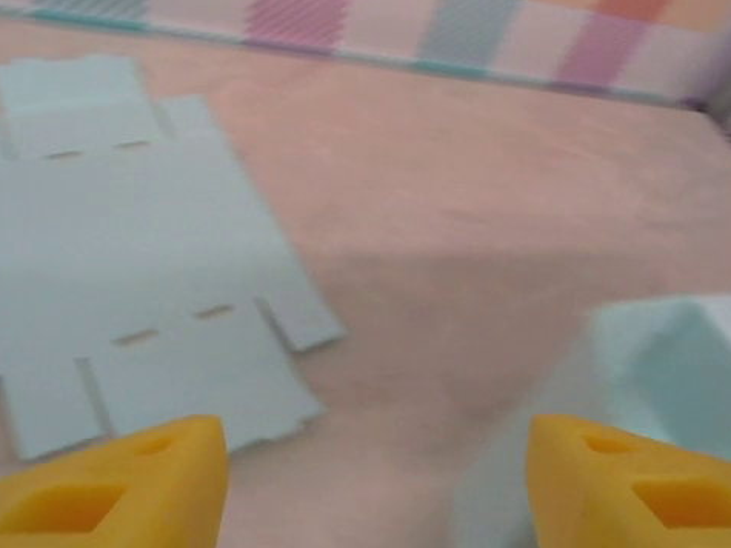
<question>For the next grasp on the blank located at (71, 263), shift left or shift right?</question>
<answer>left</answer>
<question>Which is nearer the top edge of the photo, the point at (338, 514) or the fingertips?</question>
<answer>The fingertips are nearer the top of the photo than the point at (338, 514).</answer>
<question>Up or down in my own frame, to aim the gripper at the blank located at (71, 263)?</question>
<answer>Move down.</answer>
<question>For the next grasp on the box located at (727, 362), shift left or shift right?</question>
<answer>right</answer>
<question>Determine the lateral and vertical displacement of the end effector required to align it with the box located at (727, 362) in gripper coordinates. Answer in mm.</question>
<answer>You'd move 109 mm to the right and 48 mm down.</answer>
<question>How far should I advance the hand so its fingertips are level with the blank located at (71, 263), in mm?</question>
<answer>233 mm or so.</answer>
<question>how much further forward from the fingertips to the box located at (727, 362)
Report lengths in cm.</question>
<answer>7.8 cm in the pointing direction.</answer>
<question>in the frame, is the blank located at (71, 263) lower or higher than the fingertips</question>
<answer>The blank located at (71, 263) is higher in the frame.</answer>
